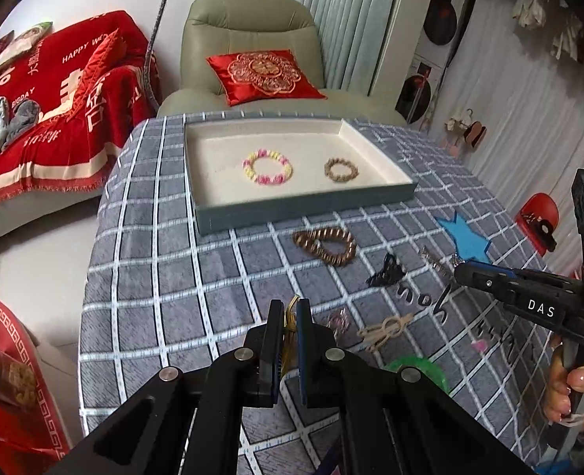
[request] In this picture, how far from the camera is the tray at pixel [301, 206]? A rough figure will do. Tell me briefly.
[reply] Around 25 cm.
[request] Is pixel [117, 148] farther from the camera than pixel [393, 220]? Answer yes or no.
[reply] yes
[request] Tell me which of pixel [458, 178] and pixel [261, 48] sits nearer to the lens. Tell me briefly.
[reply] Pixel [458, 178].
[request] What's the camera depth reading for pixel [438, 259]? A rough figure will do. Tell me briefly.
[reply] Roughly 26 cm.
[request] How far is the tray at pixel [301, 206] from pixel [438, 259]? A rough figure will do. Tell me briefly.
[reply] I get 18 cm.
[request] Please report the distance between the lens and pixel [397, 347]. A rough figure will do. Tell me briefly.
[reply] Somewhere near 18 cm.
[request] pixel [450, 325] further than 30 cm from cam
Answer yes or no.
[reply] no
